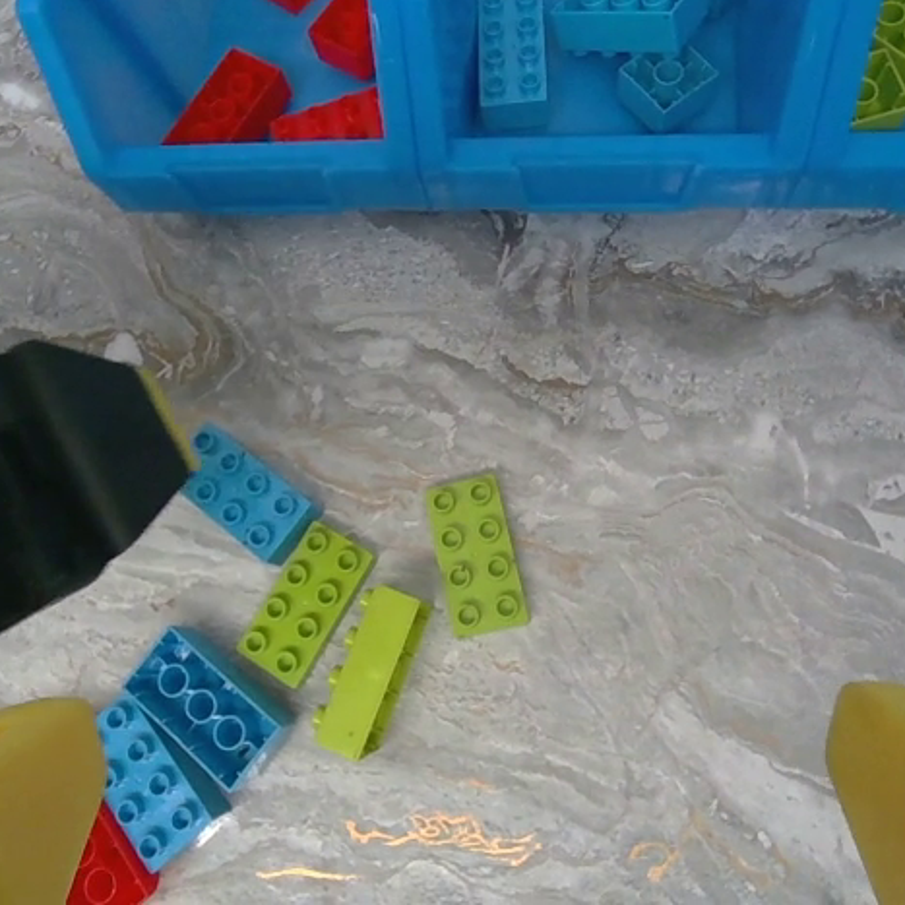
Rotate this image 180 degrees: would the lime green lego at (326, 570) then appear higher than the red lego at (241, 99)?
(1) yes (2) no
Answer: 1
Because of the red lego at (241, 99), which side of the frame is the risky lane, left or right?
(1) right (2) left
Answer: 2
